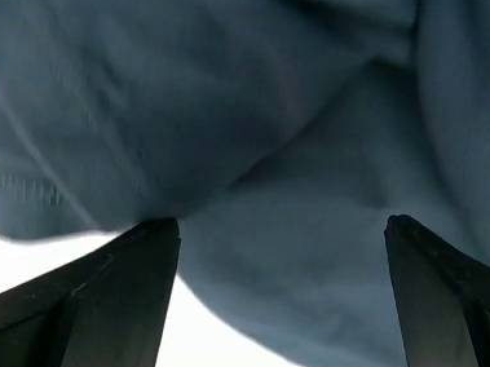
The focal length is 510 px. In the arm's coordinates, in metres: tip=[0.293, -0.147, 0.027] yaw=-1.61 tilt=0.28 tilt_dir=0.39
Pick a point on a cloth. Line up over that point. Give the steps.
Cloth: pixel (278, 49)
Where the gripper would land: (282, 216)
Error right in the picture ≈ 0.002 m
Error up in the picture ≈ 0.056 m
Picture right, in the arm's axes = (cos(yaw), sin(yaw)) = (cos(-1.61), sin(-1.61)) = (-0.039, -0.999)
Picture up, in the arm's axes = (-sin(yaw), cos(yaw)) = (0.999, -0.039)
Move = error right × picture right + error up × picture up = 0.002 × (-0.039, -0.999) + 0.056 × (0.999, -0.039) = (0.056, -0.004) m
New position = tip + move = (0.293, -0.147) + (0.056, -0.004) = (0.349, -0.151) m
Distance to move = √(0.056² + (-0.004)²) = 0.056 m
Already lined up (within 0.02 m)? 0.056 ≥ 0.02, so no
